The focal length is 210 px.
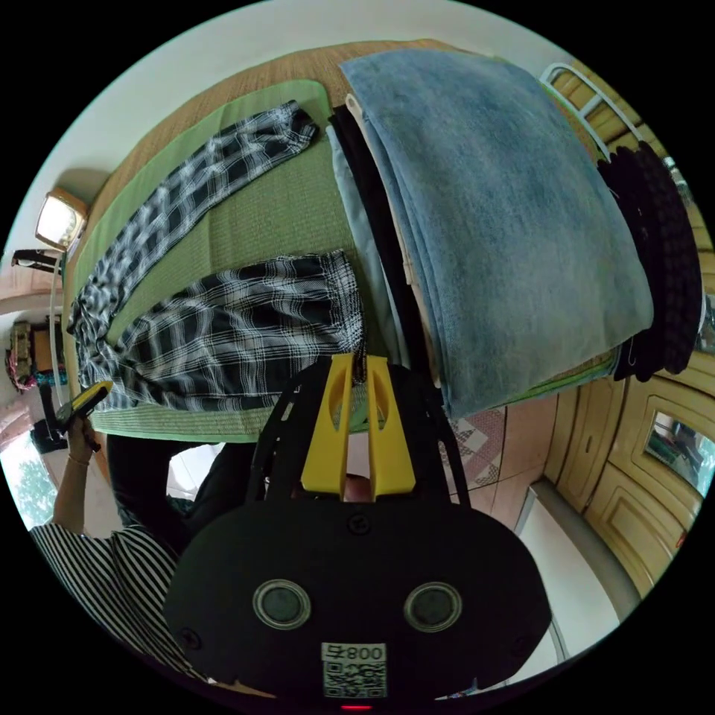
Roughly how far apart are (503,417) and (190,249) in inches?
47.41

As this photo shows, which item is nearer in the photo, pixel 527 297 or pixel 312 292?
pixel 527 297

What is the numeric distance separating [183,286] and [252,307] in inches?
6.70

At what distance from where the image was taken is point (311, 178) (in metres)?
0.22

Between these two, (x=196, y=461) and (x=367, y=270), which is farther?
(x=196, y=461)

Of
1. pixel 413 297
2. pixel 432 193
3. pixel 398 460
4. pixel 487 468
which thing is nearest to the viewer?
pixel 398 460

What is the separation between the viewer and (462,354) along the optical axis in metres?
0.15

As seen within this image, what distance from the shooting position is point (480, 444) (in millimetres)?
874

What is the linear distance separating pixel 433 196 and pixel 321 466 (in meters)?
0.17

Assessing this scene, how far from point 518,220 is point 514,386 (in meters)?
0.14

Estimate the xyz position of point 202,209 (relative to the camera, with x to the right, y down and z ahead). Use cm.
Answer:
(-26.1, -25.4, 22.7)

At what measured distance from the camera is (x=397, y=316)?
21.1 centimetres

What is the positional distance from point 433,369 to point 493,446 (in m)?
0.99

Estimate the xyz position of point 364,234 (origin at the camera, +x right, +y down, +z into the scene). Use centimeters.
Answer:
(0.5, -15.2, 22.0)

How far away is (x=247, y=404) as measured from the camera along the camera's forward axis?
25.0cm

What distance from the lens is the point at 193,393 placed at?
0.847ft

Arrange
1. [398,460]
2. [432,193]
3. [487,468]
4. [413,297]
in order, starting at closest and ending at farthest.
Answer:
[398,460] → [432,193] → [413,297] → [487,468]

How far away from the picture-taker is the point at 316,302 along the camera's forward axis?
22.2cm

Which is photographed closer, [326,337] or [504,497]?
[326,337]

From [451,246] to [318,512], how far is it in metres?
0.16

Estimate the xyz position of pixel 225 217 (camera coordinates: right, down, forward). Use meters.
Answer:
(-0.206, -0.224, 0.232)

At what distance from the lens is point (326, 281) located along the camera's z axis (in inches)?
8.62

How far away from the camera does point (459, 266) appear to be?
12.6cm
